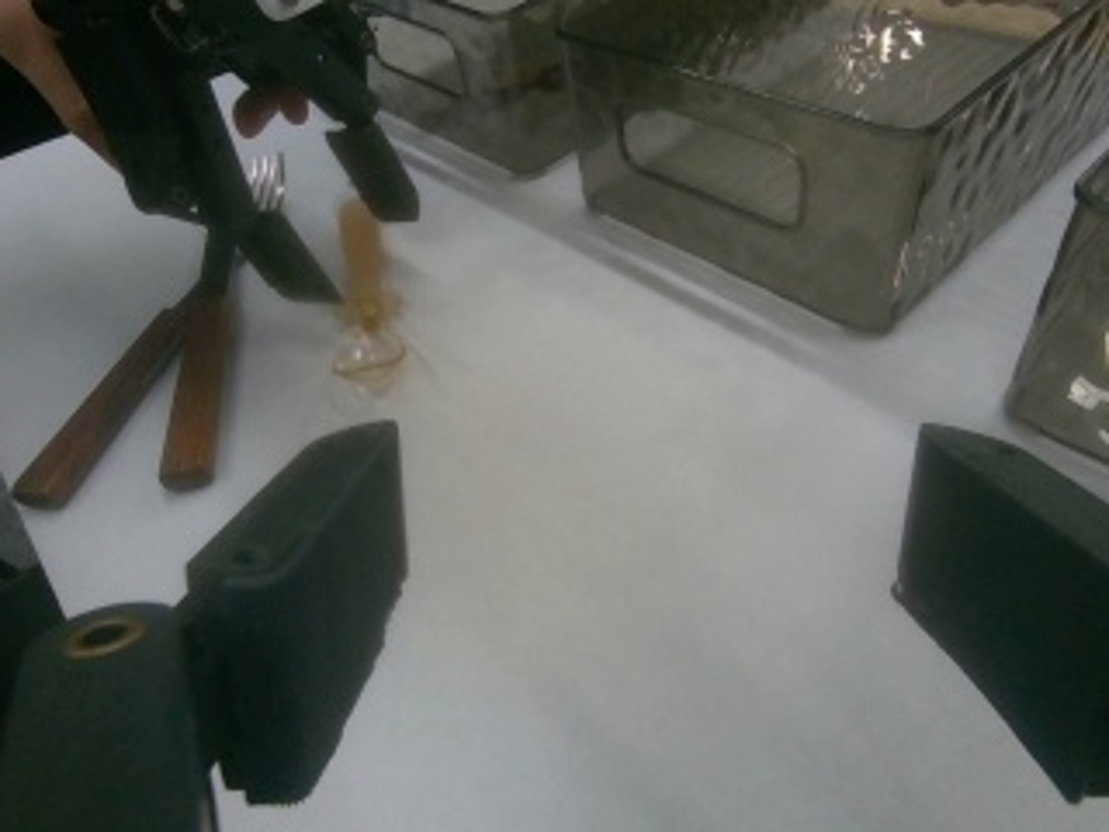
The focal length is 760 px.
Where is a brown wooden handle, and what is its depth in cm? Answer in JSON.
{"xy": [53, 476], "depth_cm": 25.0}
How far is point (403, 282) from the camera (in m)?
0.316
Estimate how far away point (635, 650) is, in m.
0.194
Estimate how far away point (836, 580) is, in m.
0.200
